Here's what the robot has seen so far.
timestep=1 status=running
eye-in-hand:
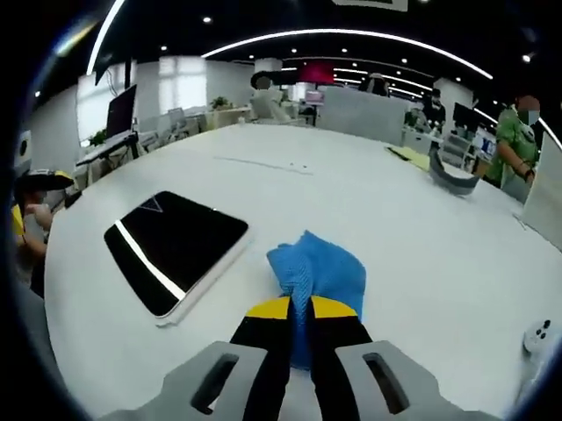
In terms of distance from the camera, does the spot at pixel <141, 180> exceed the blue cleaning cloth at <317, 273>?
yep
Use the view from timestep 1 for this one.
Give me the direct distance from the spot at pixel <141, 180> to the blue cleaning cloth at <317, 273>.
Roughly 51.0 cm.
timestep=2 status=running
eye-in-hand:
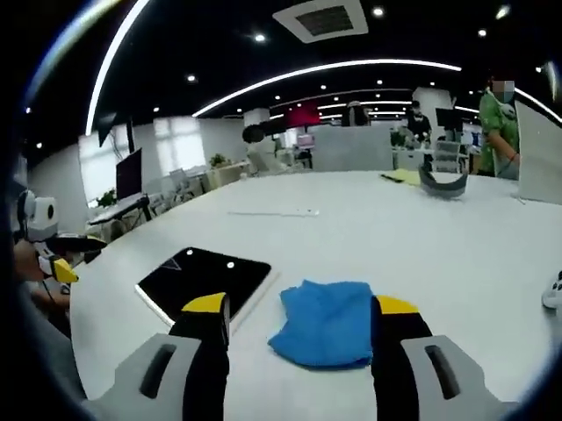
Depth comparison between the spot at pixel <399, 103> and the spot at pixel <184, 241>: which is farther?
It's the spot at pixel <399, 103>.
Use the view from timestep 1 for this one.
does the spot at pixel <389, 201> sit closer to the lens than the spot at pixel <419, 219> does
nope
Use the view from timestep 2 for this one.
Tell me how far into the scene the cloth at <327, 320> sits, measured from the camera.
Approximately 14.8 cm.
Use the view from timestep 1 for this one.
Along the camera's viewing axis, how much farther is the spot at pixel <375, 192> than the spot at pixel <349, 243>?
That's about 11.0 cm.
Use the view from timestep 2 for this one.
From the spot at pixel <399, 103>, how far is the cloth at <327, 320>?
It comes to 680.2 cm.
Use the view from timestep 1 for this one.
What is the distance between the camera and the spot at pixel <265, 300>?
The depth is 14.7 cm.
